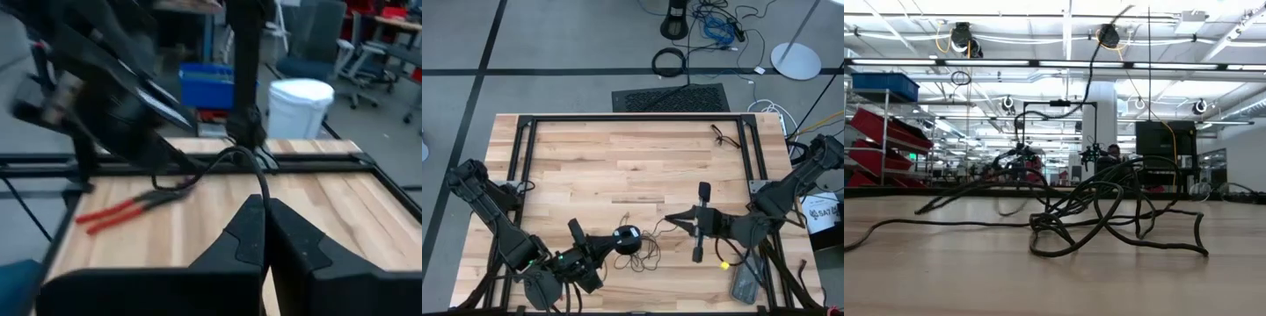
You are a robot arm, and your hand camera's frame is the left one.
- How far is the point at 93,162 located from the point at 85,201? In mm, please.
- Somewhere around 95 mm.
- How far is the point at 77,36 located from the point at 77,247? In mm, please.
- Somewhere around 400 mm.
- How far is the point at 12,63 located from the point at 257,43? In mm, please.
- Somewhere around 4025 mm.
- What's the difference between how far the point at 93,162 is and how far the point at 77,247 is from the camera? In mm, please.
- Something like 154 mm.
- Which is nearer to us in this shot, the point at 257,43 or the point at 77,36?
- The point at 77,36.
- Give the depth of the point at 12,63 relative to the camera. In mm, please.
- Its depth is about 3606 mm.
